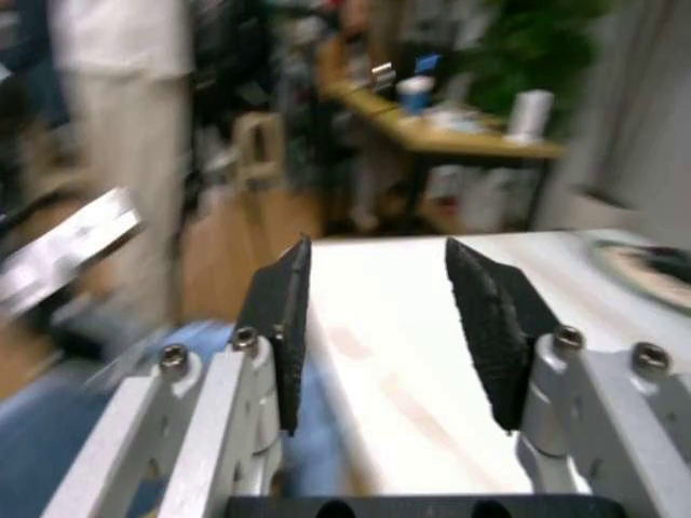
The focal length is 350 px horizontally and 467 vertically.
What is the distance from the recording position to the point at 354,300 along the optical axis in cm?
45.0

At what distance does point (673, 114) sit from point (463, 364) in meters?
2.366

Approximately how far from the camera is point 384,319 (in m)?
0.431

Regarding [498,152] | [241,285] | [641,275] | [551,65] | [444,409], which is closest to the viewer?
[444,409]

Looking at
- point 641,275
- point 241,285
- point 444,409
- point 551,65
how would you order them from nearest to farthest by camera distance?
point 444,409 → point 641,275 → point 241,285 → point 551,65

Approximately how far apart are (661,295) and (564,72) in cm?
211.7

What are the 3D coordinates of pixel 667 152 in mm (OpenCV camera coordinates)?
(1823, -466, 1920)

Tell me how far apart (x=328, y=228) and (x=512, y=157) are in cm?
114.1

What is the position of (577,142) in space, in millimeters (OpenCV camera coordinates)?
(1615, -621, 2359)

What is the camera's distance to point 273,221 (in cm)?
239.2

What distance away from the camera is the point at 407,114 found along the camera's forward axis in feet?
5.020

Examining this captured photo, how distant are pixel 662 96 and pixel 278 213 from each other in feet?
7.774

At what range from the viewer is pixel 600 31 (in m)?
2.063

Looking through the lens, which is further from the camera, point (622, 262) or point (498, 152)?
point (498, 152)

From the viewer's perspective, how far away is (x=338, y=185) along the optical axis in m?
2.212

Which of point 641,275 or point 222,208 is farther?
point 222,208

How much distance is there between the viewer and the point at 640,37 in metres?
1.841

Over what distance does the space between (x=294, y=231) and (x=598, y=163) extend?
1.910 meters

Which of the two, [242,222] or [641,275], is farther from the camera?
[242,222]

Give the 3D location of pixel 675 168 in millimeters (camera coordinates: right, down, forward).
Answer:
(1837, -392, 1891)

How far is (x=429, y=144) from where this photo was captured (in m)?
1.292

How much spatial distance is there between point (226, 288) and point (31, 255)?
160.7 centimetres

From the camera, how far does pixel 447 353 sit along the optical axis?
40.1 centimetres
